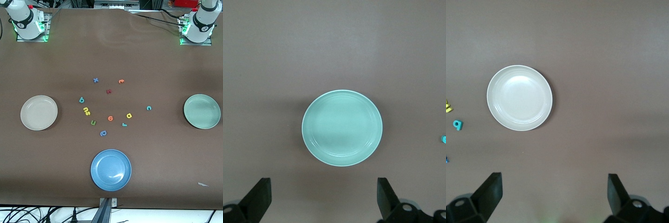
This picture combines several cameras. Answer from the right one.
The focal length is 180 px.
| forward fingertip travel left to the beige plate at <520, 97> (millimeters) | 401 |
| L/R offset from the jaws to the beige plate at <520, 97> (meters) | 0.134 left |
